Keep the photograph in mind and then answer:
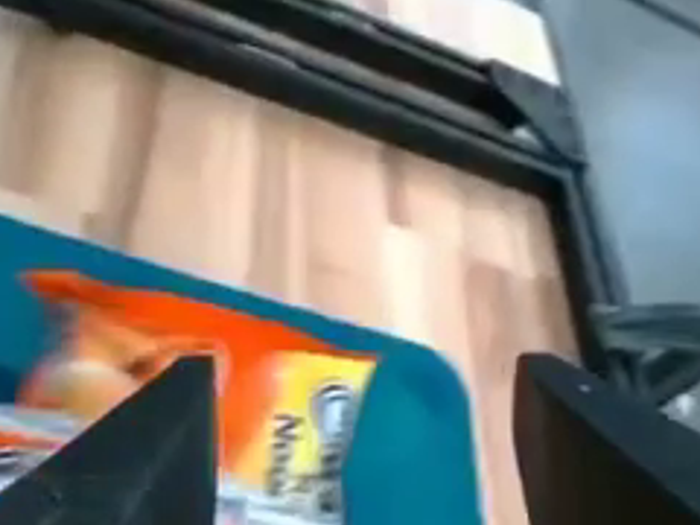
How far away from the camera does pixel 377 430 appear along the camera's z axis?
32.1cm

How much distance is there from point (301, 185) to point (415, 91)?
11.1cm

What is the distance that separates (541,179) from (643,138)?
1971mm

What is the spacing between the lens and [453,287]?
1.527 ft

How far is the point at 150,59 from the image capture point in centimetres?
44.5

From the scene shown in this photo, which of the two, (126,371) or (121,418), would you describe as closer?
(121,418)

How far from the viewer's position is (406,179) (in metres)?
0.49

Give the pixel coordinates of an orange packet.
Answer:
(240, 485)

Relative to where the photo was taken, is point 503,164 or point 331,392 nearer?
point 331,392

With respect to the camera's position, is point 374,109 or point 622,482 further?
point 374,109

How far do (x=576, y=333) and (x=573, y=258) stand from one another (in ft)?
0.14

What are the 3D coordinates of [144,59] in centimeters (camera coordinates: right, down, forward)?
(-9.9, -9.7, 44.4)

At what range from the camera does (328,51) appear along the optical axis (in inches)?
20.03

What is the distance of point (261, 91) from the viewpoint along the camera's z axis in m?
0.47

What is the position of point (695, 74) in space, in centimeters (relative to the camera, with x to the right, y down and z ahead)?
(98.8, -54.2, 276.2)

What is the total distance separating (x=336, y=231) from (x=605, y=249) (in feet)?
0.51

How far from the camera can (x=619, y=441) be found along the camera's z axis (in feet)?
0.27

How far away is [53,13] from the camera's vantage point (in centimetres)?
42.1
